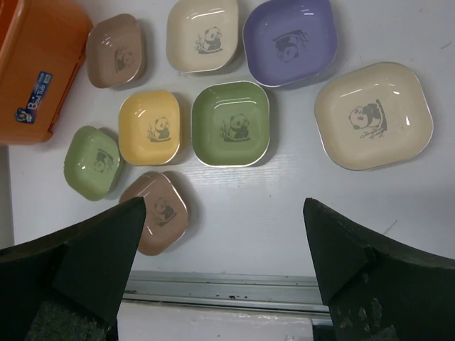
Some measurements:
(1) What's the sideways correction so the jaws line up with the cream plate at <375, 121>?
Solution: right 21.9 centimeters
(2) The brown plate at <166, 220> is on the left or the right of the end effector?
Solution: left
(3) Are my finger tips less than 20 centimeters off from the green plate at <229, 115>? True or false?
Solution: false
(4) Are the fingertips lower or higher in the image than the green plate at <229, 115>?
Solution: lower
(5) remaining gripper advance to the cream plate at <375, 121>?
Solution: 24.7 centimeters
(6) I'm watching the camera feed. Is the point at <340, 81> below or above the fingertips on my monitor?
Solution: above
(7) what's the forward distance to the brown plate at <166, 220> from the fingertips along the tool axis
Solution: 19.5 centimeters
